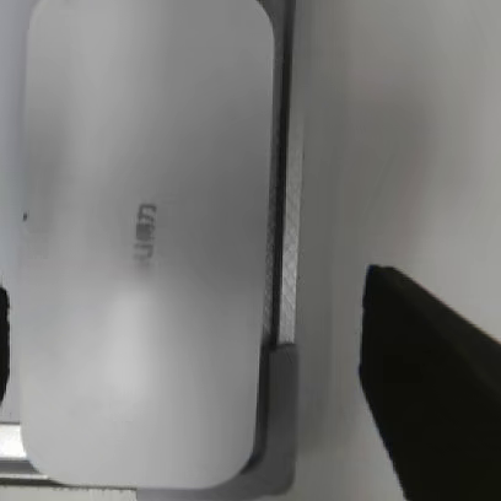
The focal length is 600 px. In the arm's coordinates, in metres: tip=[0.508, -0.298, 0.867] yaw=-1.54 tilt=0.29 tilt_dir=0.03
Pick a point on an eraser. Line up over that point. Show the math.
Eraser: pixel (144, 231)
Where the gripper would land: (181, 267)
Error right in the image ≈ -0.009 m
Error up in the image ≈ 0.009 m
Image right, in the arm's axes = (cos(yaw), sin(yaw)) = (cos(-1.54), sin(-1.54)) = (0.031, -1.000)
Image up, in the arm's axes = (-sin(yaw), cos(yaw)) = (1.000, 0.031)
Move = error right × image right + error up × image up = -0.009 × (0.031, -1.000) + 0.009 × (1.000, 0.031) = (0.009, 0.009) m
Goal = tip + move = (0.508, -0.298) + (0.009, 0.009) = (0.517, -0.289) m
Distance to move = √(0.009² + 0.009²) = 0.013 m
Already lined up (within 0.02 m)? 0.013 < 0.02, so yes
